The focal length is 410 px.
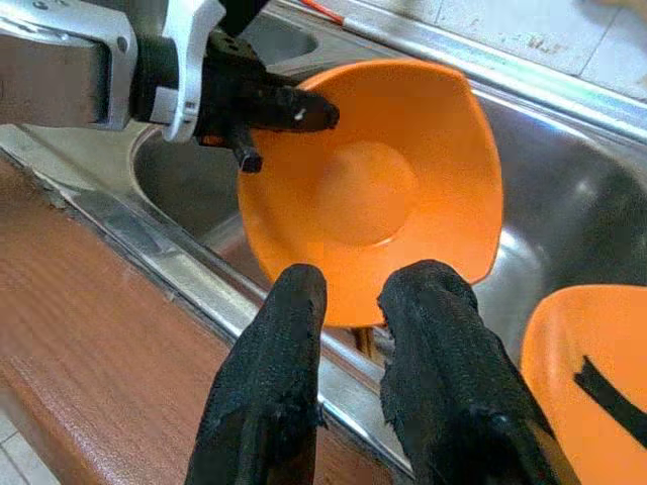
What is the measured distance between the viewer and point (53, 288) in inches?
6.98

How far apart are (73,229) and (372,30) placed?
47.0 cm

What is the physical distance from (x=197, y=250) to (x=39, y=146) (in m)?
0.13

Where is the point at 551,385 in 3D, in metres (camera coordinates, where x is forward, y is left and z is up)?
(0.151, -0.085, -0.054)

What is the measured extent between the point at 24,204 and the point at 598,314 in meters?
0.29

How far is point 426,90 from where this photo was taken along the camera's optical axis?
0.30 meters

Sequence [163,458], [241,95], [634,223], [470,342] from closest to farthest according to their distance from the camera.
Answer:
1. [470,342]
2. [163,458]
3. [241,95]
4. [634,223]

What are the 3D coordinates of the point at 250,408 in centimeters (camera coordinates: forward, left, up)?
(5.8, 1.1, -2.4)

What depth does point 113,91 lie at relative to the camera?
0.21 meters

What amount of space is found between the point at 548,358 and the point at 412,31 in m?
0.48

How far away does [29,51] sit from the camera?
178 millimetres

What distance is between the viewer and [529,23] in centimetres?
46.4

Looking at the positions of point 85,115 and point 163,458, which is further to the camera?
point 85,115

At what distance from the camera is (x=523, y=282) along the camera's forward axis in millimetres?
447

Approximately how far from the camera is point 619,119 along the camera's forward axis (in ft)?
1.39

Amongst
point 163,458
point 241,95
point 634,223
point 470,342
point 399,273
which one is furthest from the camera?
point 634,223

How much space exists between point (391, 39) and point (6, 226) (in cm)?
48.0

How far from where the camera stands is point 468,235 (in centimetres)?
32.6

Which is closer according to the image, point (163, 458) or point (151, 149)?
point (163, 458)

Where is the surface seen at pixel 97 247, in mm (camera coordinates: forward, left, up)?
(198, 111, -3)

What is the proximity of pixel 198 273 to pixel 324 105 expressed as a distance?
153 mm

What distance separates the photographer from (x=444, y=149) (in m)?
0.32

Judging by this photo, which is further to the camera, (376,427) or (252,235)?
(252,235)
